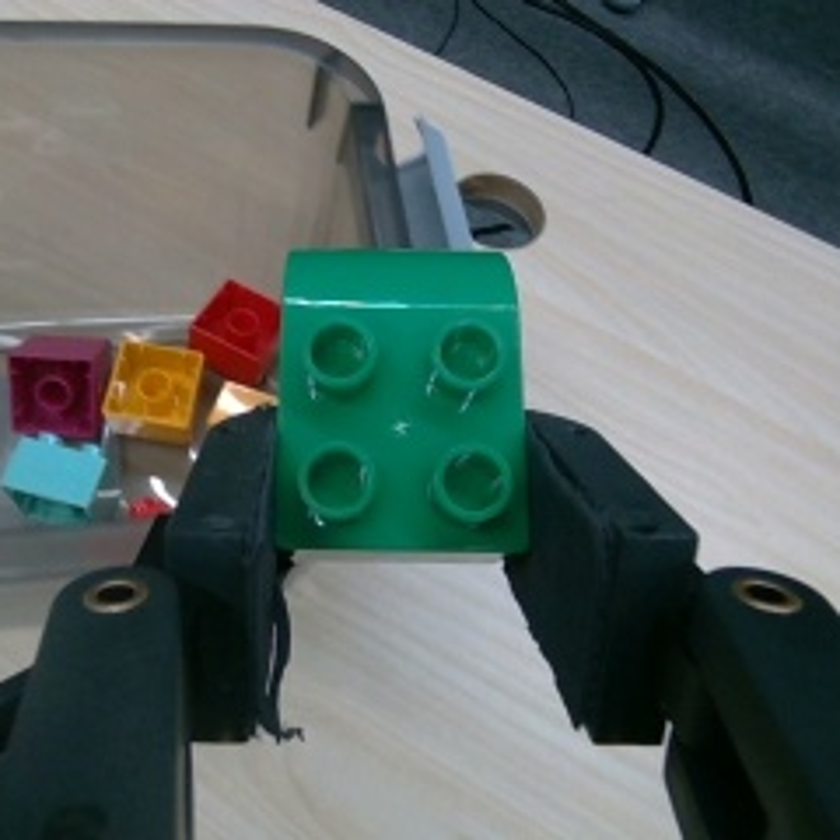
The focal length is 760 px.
If I'm looking into the lens and want the dark red brick at [57, 383] moved next to the green brick at [400, 404], do I move it to my left or right? Answer: Left.
If this photo were flipped horizontally, left to right, would the dark red brick at [57, 383] be on the left or right side of the green brick at [400, 404]? Answer: Right.
If you set aside whichever of the green brick at [400, 404] and the dark red brick at [57, 383] is farther from the camera, is the dark red brick at [57, 383] what remains? Answer: No.
